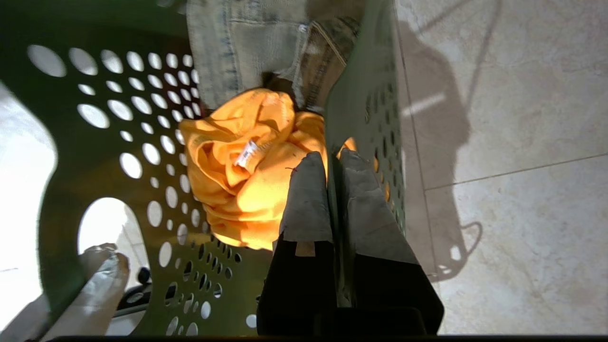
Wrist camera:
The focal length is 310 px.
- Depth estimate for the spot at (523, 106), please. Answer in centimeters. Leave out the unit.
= 57.1
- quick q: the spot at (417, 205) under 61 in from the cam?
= Yes.
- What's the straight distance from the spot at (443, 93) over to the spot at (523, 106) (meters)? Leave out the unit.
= 0.150
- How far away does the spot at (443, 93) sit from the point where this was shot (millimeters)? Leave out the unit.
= 585
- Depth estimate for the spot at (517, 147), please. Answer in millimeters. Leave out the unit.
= 593
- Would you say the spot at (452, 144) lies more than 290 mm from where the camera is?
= Yes.
